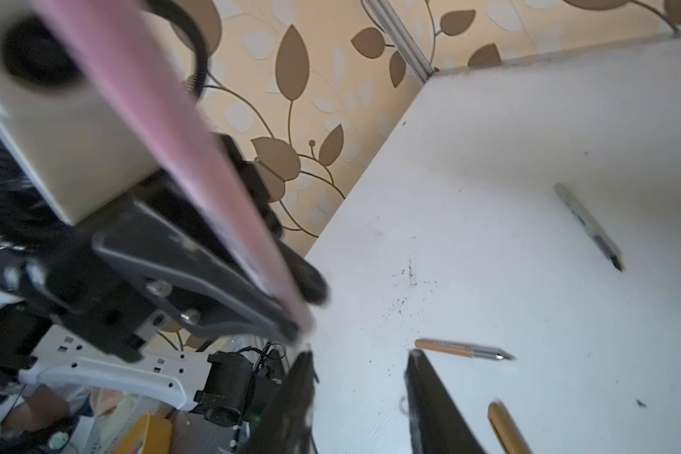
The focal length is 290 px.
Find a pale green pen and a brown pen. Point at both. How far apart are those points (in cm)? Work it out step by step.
Pale green pen: at (588, 225), depth: about 32.8 cm
Brown pen: at (460, 348), depth: about 34.9 cm
Gap across the image: about 19.7 cm
Depth gap = 34.9 - 32.8 = 2.1 cm
Distance = sqrt(gap across the image^2 + depth gap^2) = sqrt(19.7^2 + 2.1^2) = 19.8 cm
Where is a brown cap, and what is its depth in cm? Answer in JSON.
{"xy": [511, 436], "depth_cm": 27.4}
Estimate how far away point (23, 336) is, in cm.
33.8
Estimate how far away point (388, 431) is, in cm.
35.9
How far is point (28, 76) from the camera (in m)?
0.084
